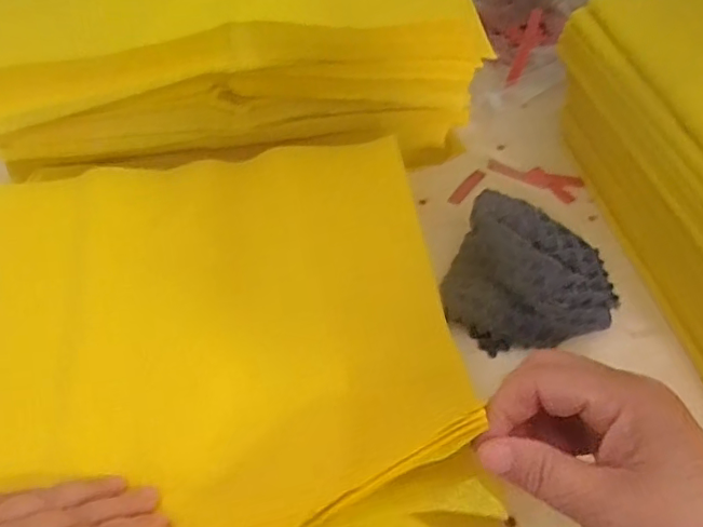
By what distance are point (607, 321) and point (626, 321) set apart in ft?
0.075

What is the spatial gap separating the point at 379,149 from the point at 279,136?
9.2cm

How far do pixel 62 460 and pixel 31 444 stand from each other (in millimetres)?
21

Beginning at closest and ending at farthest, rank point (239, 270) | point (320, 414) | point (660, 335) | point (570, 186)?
point (320, 414) → point (239, 270) → point (660, 335) → point (570, 186)

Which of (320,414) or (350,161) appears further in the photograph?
(350,161)

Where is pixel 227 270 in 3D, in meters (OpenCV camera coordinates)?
(-0.078, 0.004, 0.378)

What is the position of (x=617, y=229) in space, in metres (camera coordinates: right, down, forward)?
(0.208, -0.027, 0.471)

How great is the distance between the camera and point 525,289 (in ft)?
1.343

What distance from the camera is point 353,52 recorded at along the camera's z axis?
43.1 cm

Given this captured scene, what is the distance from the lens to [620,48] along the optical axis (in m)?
0.418

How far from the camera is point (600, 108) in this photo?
1.476 ft

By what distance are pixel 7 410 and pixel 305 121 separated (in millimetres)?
294

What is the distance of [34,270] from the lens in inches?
15.08

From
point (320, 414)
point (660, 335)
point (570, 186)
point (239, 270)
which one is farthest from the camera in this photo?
point (570, 186)

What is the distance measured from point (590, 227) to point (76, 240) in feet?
1.263

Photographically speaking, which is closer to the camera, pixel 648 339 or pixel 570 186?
pixel 648 339

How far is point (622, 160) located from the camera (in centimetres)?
43.9

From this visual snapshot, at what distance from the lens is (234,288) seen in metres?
0.371

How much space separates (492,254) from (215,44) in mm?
236

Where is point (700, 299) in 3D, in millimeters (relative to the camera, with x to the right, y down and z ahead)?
(223, 23, 385)

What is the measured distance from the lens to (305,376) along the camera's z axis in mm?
337

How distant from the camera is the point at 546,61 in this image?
57.0 cm

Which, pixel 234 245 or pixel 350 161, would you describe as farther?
pixel 350 161
